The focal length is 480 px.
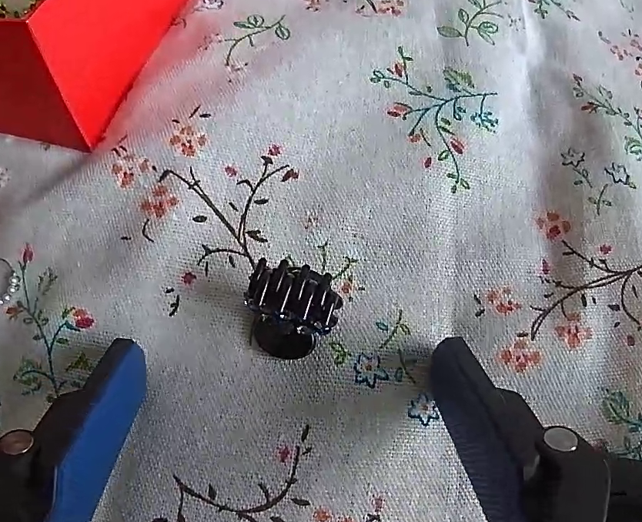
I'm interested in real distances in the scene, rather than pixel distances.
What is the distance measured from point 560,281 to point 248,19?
0.15 metres

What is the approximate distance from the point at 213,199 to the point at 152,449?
73mm

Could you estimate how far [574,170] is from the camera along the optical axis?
0.488ft

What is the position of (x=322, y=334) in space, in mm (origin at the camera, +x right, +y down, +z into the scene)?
(1, 19, 120)

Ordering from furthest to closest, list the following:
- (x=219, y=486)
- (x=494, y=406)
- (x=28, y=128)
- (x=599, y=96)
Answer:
(x=599, y=96), (x=28, y=128), (x=219, y=486), (x=494, y=406)

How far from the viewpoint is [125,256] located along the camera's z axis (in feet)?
0.42

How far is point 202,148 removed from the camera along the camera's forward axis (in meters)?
0.14

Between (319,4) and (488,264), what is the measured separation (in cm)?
12.1

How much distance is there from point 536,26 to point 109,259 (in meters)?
0.20

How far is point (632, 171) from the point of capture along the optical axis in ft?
0.48

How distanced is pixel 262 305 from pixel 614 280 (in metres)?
0.11

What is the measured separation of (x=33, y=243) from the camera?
0.425 feet

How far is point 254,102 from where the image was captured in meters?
0.15

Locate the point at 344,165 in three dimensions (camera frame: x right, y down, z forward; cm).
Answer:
(0.7, -2.9, 14.4)

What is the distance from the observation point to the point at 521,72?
0.17m

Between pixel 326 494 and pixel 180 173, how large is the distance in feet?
0.33

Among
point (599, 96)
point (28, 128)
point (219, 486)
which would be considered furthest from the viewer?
point (599, 96)

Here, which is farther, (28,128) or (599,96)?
(599,96)

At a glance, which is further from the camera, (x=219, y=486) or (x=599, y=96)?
(x=599, y=96)

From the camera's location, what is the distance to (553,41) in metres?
0.18

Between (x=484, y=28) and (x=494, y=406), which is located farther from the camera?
(x=484, y=28)

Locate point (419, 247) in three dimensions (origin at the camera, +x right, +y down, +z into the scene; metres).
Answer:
(0.029, -0.004, 0.137)

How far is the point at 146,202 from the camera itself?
13.4 centimetres
